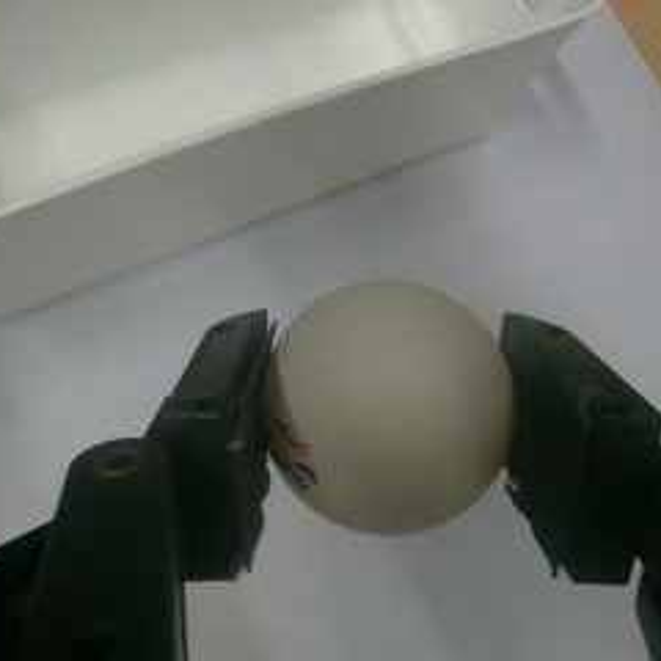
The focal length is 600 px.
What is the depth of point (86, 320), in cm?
26.0
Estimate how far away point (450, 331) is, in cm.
9.0
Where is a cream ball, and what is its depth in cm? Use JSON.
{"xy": [389, 406], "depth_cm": 8.3}
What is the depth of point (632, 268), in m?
0.297
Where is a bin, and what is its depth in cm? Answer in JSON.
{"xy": [155, 125], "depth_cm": 28.1}
